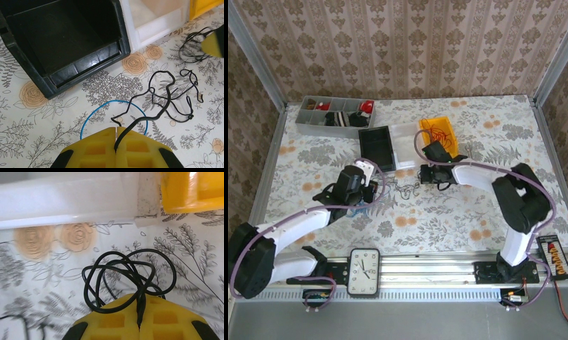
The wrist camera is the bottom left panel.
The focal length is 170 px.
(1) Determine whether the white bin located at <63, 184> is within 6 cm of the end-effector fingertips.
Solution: no
